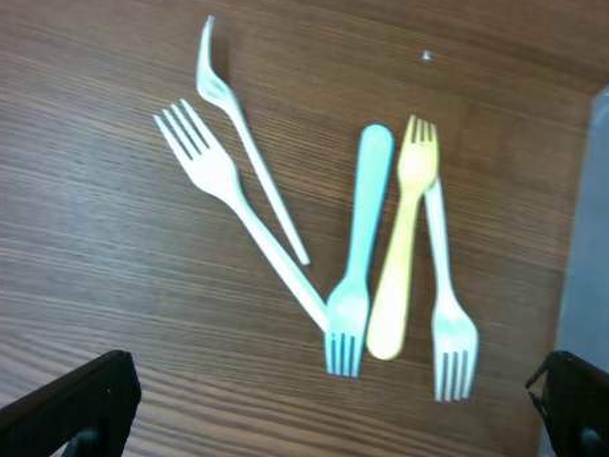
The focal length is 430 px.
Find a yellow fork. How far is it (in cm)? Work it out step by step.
Position in the image: (419, 151)
Opposite edges: (383, 359), (426, 122)
Size in the image = √((426 − 383)² + (359 − 122)²) = 241 px
Actual size ≈ 15.9 cm
Depth = focal length × actual size / size in the image = 430 × 15.9 / 241 = 28.4 cm
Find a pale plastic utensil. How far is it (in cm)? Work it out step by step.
Position in the image: (349, 296)
Opposite edges: (337, 374), (375, 126)
Size in the image = √((375 − 337)² + (374 − 126)²) = 251 px
Actual size ≈ 15.8 cm
Depth = focal length × actual size / size in the image = 430 × 15.8 / 251 = 27.1 cm
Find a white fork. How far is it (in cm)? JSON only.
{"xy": [455, 330], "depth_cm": 26.5}
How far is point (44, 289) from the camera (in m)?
0.24
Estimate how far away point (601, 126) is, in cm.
29.7
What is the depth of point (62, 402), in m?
0.07
